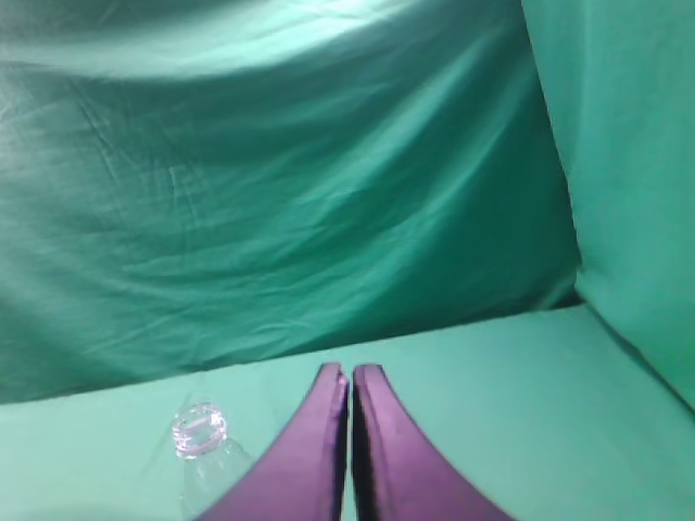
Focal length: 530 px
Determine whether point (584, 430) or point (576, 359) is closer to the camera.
point (584, 430)

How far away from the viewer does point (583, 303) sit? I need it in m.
0.661 m

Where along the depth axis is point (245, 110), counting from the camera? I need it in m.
0.642 m

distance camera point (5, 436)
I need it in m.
0.682 m

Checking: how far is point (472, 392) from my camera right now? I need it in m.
0.543 m

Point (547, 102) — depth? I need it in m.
0.601 m

